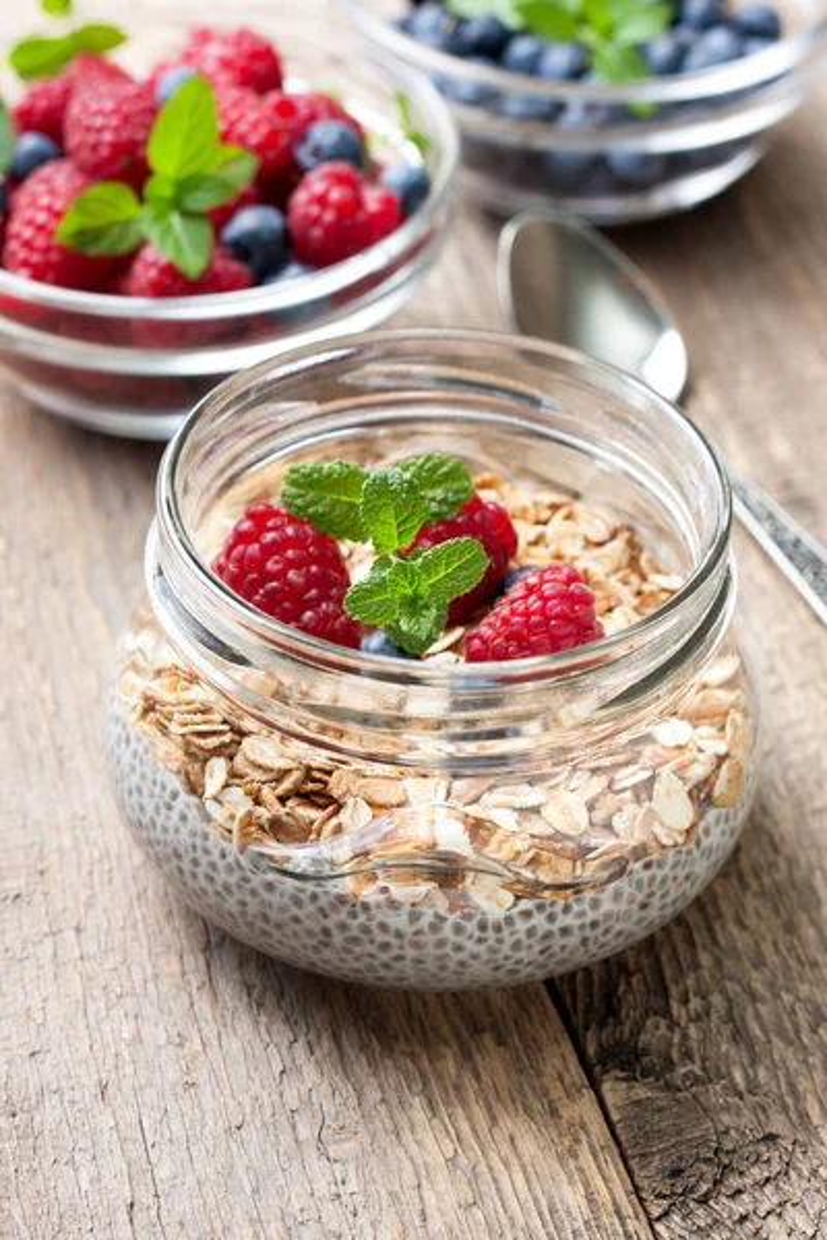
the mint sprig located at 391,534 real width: 3 centimetres
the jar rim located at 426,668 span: 8 centimetres
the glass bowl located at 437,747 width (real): 9 centimetres
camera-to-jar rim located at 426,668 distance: 34 centimetres
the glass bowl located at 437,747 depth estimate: 35 centimetres
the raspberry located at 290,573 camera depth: 37 centimetres
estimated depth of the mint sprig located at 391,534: 38 centimetres
